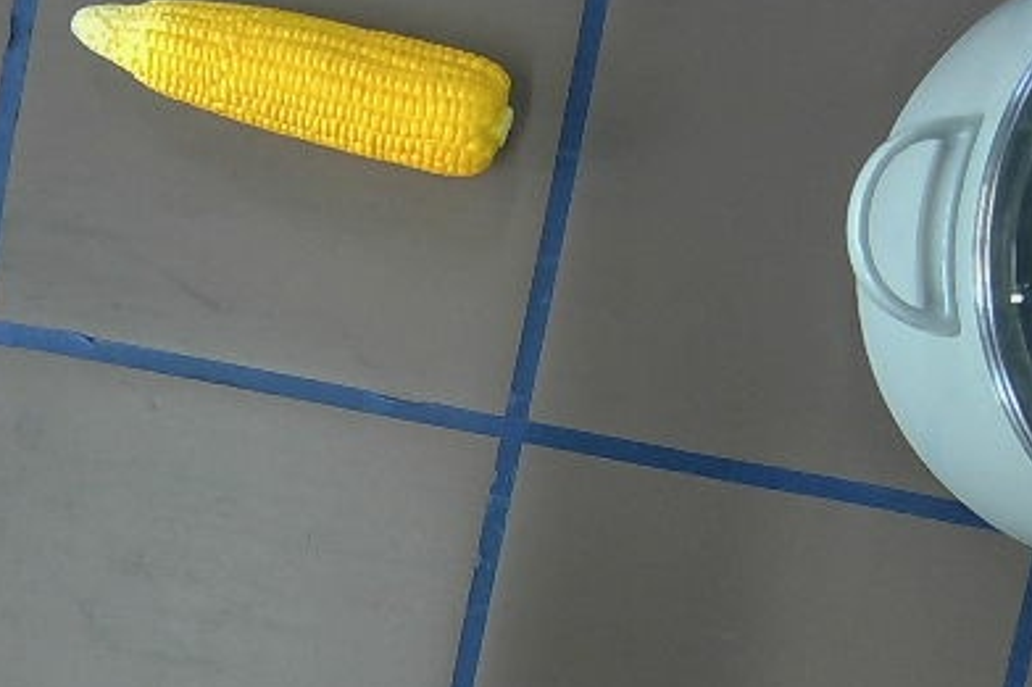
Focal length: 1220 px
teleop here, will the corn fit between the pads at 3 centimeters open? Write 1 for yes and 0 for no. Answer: 0
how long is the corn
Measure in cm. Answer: 18.4
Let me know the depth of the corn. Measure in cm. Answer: 48.0
